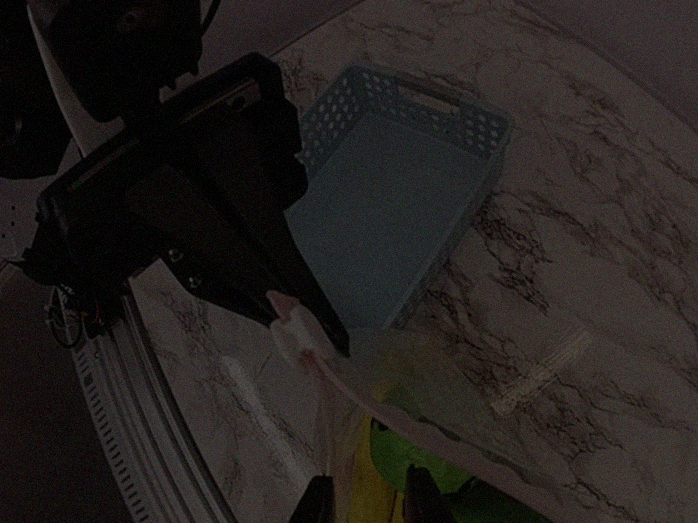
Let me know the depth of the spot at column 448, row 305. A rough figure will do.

The spot at column 448, row 305 sits 42 centimeters from the camera.

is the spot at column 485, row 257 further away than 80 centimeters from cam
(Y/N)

N

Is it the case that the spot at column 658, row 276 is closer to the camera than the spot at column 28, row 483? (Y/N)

Y

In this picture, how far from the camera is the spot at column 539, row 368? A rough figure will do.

From the viewpoint of this photo, the spot at column 539, row 368 is 38 centimeters away.

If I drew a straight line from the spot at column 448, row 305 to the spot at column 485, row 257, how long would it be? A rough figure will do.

The distance of the spot at column 448, row 305 from the spot at column 485, row 257 is about 6 centimeters.

